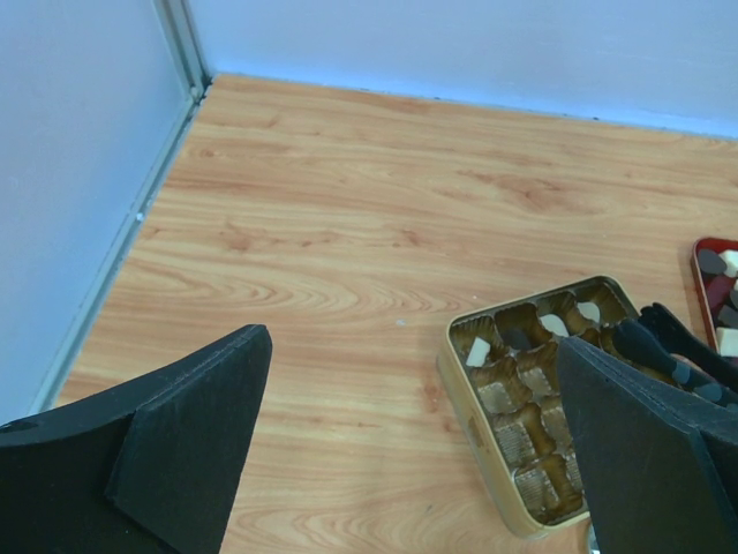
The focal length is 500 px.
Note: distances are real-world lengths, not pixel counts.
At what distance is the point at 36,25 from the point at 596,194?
0.59 m

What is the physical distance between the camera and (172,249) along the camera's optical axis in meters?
0.54

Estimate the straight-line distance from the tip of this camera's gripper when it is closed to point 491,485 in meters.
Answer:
0.30

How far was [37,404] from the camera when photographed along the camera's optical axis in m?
0.47

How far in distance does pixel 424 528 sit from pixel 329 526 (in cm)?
7.6

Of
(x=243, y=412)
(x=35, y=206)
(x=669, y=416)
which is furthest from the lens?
(x=35, y=206)

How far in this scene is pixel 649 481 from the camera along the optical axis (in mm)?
84

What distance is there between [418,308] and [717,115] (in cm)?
52.6

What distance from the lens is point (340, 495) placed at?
0.40 m

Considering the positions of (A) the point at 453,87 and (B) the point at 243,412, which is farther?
(A) the point at 453,87

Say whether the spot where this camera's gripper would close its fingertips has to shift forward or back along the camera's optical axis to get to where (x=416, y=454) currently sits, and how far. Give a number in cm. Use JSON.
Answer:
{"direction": "forward", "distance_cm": 27.3}

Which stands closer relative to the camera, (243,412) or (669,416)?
(669,416)

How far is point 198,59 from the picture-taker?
0.70 m

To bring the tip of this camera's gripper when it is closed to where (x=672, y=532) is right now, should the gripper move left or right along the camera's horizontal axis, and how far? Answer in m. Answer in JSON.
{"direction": "right", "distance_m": 0.037}

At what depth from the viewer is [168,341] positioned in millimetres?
482

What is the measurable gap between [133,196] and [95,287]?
12.5 centimetres

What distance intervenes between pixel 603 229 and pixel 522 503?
0.34 meters

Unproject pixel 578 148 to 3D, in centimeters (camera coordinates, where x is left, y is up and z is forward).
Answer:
(-27.6, 17.0, 63.3)

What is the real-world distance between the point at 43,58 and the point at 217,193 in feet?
0.63

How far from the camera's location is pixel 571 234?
1.817 feet

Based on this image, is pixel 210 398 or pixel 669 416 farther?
pixel 210 398

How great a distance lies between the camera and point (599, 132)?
0.65m

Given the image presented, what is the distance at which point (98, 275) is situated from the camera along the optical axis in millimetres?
546

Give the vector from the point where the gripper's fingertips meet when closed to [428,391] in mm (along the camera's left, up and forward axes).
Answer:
(-42, -85, 304)

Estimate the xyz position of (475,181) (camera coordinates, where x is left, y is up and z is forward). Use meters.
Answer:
(-0.131, 0.115, 0.597)

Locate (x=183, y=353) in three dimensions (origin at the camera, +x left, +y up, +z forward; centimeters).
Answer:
(16.9, -7.1, 47.4)

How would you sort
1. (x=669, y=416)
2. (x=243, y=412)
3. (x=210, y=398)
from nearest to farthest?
1. (x=669, y=416)
2. (x=210, y=398)
3. (x=243, y=412)
